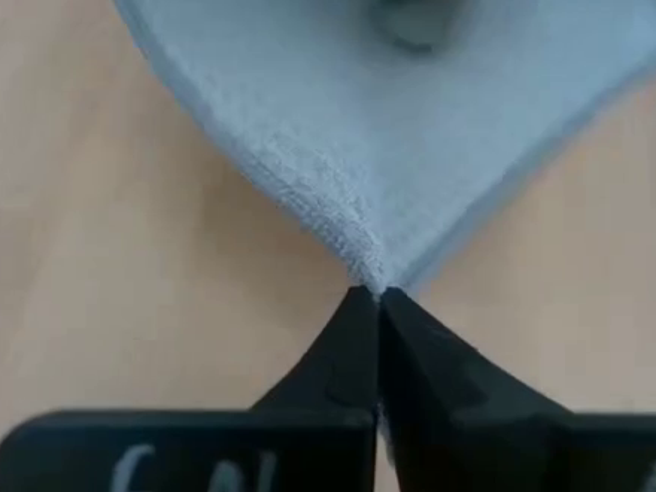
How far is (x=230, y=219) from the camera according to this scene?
0.178 meters

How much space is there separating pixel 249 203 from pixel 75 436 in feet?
0.490

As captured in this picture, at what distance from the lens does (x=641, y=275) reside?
0.204 m

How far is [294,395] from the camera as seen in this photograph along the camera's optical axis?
0.062 metres

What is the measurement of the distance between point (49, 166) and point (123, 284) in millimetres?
52

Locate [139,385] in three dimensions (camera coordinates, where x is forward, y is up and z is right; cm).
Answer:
(15.5, -4.5, -6.1)

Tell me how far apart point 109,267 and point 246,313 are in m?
0.050

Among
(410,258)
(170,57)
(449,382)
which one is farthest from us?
(410,258)

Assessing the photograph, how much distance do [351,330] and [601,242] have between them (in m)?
0.167

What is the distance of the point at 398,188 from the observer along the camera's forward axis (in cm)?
18.6

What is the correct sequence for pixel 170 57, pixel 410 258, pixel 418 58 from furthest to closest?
pixel 418 58 → pixel 410 258 → pixel 170 57

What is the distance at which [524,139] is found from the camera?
0.211m

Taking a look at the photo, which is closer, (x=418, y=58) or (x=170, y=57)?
(x=170, y=57)

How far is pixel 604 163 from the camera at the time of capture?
219 millimetres

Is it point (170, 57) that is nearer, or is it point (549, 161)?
point (170, 57)

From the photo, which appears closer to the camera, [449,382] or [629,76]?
[449,382]

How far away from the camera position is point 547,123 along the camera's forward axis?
0.217 meters

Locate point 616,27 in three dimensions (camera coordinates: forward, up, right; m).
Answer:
(0.244, 0.111, 0.147)

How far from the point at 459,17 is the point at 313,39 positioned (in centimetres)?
7.6

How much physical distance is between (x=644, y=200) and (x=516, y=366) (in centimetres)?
10.3

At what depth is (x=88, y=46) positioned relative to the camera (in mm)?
190

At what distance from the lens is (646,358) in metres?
0.192

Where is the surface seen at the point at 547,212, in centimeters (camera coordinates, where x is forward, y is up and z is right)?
(20.5, 1.4, 9.3)
